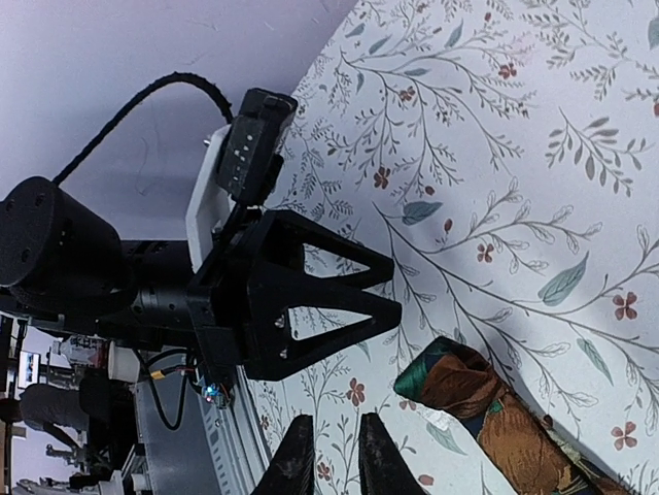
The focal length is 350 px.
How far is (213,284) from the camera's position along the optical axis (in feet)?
0.515

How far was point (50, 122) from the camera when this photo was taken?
0.374m

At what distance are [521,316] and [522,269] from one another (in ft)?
0.083

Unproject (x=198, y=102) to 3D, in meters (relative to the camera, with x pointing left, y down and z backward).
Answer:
(0.191, -0.204, -0.453)

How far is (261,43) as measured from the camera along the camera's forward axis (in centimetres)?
42.6

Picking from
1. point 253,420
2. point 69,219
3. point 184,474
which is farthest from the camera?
point 184,474

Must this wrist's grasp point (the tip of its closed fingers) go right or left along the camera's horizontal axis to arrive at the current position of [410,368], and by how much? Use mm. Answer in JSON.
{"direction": "right", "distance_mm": 36}

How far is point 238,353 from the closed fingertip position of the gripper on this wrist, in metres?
0.085

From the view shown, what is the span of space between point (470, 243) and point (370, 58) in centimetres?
22.8

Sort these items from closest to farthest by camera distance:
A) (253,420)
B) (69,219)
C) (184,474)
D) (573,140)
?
(69,219) → (573,140) → (253,420) → (184,474)

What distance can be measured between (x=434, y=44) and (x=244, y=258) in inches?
9.29

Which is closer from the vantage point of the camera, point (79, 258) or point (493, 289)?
point (79, 258)

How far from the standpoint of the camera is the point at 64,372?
8.322 ft

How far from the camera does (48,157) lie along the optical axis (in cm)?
40.3

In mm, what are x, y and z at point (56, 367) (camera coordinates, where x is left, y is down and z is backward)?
(2678, 1192, -2551)

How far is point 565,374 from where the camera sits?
0.140 metres

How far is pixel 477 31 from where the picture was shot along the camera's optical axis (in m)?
0.225

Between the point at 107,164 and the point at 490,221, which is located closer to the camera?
the point at 490,221

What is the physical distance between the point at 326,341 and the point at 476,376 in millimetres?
80

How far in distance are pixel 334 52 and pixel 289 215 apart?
26.2cm

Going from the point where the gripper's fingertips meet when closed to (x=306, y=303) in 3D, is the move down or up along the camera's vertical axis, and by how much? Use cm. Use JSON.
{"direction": "up", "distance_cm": 2.5}

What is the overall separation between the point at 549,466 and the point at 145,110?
56.6 cm

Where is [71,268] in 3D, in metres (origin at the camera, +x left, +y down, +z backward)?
(0.122, 0.011, -0.134)

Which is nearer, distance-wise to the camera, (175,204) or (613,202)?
(613,202)

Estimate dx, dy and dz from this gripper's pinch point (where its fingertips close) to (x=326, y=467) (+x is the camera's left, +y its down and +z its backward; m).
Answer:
(0.005, 0.123, -0.147)

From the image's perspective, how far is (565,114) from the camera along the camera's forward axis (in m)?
0.165

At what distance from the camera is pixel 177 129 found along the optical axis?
0.467m
